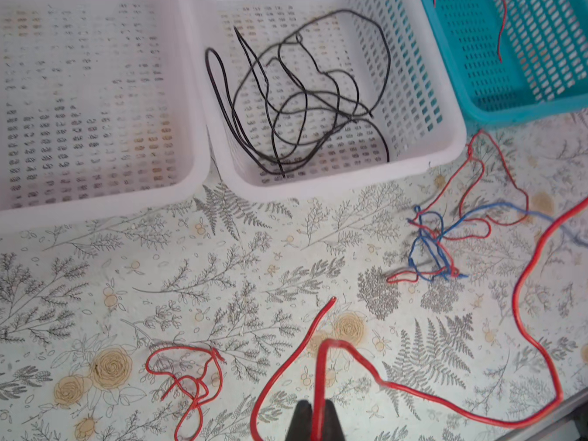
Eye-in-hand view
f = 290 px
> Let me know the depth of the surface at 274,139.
39.1 cm
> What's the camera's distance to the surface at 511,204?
41.8 cm
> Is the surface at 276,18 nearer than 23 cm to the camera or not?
nope
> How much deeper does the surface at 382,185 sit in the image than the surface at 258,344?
7.2 cm
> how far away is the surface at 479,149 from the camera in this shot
43.8 cm
